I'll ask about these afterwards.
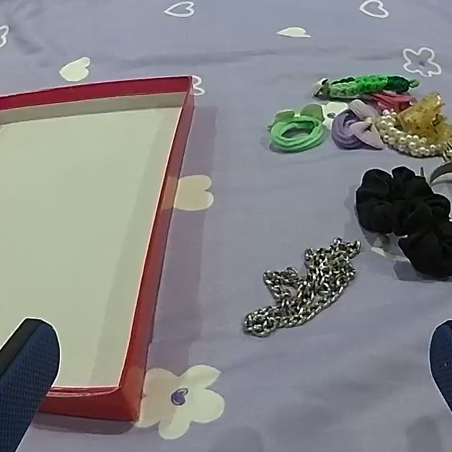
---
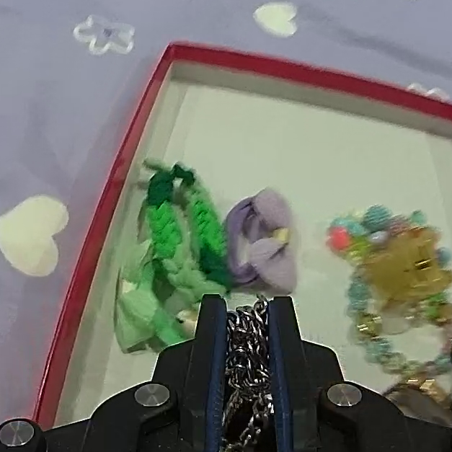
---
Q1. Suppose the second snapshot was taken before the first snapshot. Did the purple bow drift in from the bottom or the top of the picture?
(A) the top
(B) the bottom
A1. (B)

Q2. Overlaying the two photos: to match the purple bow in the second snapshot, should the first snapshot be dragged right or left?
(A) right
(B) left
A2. (B)

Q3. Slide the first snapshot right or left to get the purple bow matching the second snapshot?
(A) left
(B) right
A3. (A)

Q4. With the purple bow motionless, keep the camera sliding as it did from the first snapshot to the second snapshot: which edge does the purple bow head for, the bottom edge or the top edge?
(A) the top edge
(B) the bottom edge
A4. (B)

